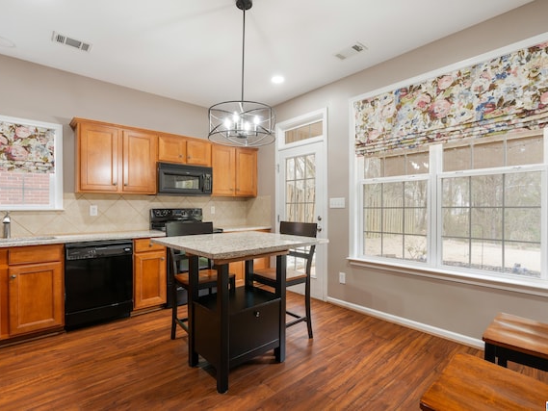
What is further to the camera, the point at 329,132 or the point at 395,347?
the point at 329,132

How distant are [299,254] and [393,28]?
221 cm

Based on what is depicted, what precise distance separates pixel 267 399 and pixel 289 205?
2741 mm

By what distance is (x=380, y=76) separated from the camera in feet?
10.5

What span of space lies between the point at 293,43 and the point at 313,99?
3.76 ft

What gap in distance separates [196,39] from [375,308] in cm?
332

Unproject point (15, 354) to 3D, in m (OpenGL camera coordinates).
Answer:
(-2.16, -1.24, -2.31)

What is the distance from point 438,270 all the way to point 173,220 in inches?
126

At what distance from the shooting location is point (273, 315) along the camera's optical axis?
7.11 feet

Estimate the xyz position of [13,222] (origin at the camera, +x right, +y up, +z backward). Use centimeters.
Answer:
(-274, -18, -291)

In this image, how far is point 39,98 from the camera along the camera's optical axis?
10.0 ft

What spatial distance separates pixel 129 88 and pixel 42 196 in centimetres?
170

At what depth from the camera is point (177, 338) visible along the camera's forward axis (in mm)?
2625

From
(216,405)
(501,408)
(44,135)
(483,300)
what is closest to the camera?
(501,408)

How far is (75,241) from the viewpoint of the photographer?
2.73m

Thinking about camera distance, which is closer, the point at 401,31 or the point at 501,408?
the point at 501,408

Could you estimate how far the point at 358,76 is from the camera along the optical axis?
3.39 m

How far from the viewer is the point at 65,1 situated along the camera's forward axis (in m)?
2.15

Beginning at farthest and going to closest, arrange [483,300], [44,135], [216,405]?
[44,135]
[483,300]
[216,405]

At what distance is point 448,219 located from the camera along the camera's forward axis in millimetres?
2775

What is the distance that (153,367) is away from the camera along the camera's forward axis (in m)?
2.14

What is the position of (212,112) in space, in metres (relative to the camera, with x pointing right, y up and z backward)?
(-1.00, 1.51, -4.60)

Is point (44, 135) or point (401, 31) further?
point (44, 135)
